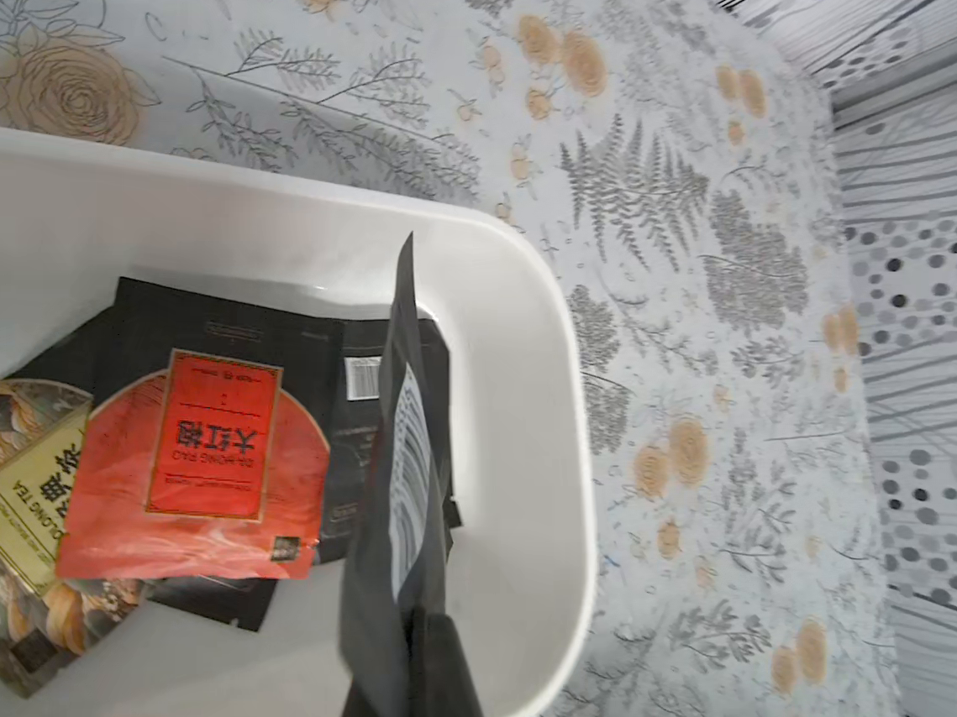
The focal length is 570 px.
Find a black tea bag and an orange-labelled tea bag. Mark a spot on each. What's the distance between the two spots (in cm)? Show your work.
Black tea bag: pixel (403, 514), depth ~ 9.6 cm
Orange-labelled tea bag: pixel (197, 470), depth ~ 18.5 cm
Difference in the image plane ~ 6.9 cm
Depth difference = 18.5 - 9.6 = 8.9 cm
Total distance = sqrt(difference in the image plane**2 + depth difference**2) = sqrt(6.9**2 + 8.9**2) = 11.3 cm
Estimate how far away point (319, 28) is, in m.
0.257
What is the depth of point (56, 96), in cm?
19.6
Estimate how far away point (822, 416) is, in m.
0.461
